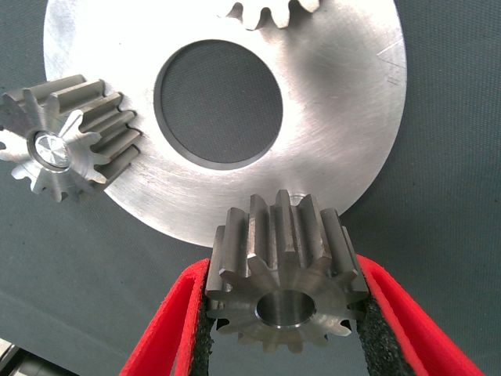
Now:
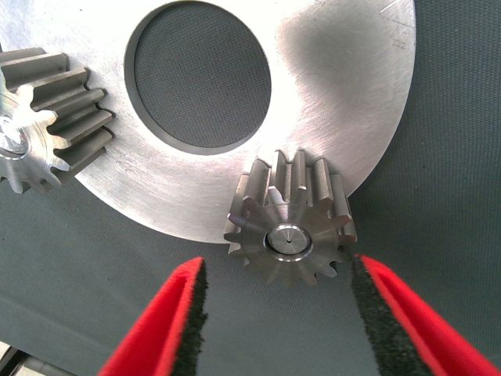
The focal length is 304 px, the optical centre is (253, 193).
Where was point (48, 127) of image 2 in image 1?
[91, 146]
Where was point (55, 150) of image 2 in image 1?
[95, 165]
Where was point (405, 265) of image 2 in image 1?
[396, 271]
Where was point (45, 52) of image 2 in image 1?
[85, 79]
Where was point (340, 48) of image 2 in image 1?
[343, 82]
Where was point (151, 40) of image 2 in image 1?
[178, 69]
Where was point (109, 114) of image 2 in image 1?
[138, 133]
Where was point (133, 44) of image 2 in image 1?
[162, 73]
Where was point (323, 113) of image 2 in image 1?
[327, 137]
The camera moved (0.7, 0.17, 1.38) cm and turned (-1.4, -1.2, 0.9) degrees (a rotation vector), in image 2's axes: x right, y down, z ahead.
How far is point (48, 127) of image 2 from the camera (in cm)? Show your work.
In image 1: (91, 146)
Lens distortion: small
With the camera's turn undone = (91, 146) rotated by (1.4, 1.2, -0.9) degrees = (98, 141)
Parallax in x = 98 − 48 = 50 px
Pixels from centre = 98 − 253 = -155 px
Depth = (focal length × move right − pixels from centre × move ahead) / parallax = (304 × 0.7 − (-155) × 1.38) / 50 = (212.8 − (-213.9)) / 50 = 426.7 / 50 = 8.5 cm
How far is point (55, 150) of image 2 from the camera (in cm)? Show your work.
In image 1: (95, 165)
Lens distortion: small
With the camera's turn undone = (95, 165) rotated by (1.4, 1.2, -0.9) degrees = (102, 160)
Parallax in x = 102 − 55 = 47 px
Pixels from centre = 102 − 253 = -151 px
Depth = (focal length × move right − pixels from centre × move ahead) / parallax = (304 × 0.7 − (-151) × 1.38) / 47 = (212.8 − (-208.38)) / 47 = 421.18 / 47 = 9.0 cm
